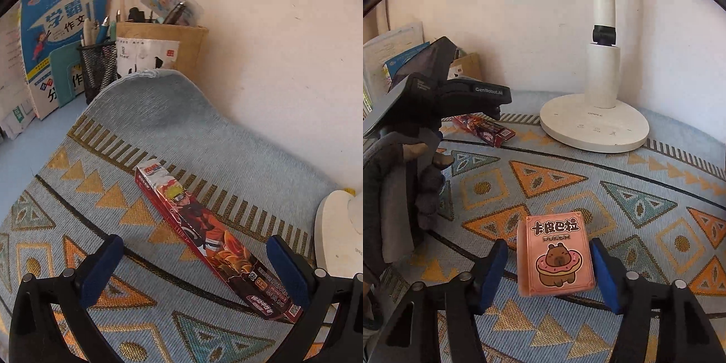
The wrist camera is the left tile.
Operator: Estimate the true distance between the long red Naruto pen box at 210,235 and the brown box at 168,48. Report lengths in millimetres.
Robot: 161 mm.
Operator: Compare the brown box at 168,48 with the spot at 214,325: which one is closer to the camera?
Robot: The spot at 214,325.
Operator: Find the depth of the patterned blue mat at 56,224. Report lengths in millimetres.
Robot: 115 mm.
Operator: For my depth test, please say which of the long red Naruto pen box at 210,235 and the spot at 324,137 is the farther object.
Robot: The spot at 324,137.
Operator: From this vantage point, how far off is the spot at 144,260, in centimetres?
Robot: 11.1 cm.
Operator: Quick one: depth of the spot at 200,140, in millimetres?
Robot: 188 mm.
